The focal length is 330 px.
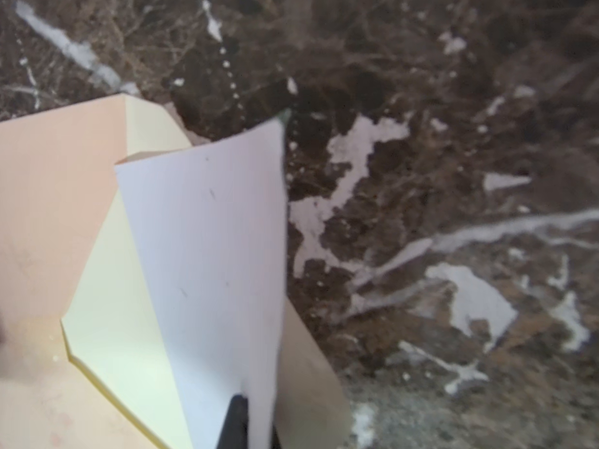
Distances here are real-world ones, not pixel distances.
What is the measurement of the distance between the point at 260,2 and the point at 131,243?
0.265ft

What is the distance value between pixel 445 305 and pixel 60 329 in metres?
0.137

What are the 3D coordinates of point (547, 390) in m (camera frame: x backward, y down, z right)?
(-0.109, 0.043, 0.068)

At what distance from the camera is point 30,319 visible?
0.120 m

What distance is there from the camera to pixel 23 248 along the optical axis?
11.0cm

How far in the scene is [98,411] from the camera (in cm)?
12.9

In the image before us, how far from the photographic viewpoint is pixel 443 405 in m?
0.114

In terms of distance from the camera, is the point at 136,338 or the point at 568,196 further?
the point at 136,338

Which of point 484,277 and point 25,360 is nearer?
point 484,277

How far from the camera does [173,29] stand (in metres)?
0.086

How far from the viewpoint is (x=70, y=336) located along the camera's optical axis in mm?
120

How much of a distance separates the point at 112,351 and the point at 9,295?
1.92 inches

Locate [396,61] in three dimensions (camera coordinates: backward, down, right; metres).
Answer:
(-0.085, -0.039, 0.024)

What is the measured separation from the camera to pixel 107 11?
3.35 inches

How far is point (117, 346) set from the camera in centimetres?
11.8

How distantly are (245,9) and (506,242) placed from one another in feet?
0.297
